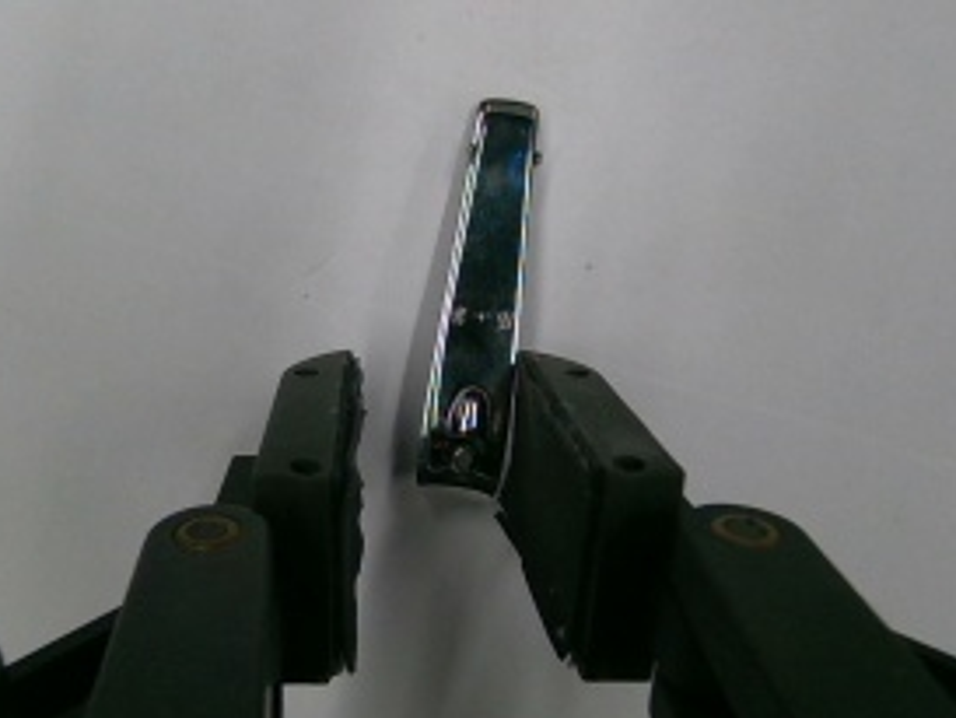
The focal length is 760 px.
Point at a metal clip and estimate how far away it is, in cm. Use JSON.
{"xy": [467, 394], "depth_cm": 10.0}
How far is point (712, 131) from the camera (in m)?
0.11
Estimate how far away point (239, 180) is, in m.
0.11
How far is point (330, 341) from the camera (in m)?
0.11
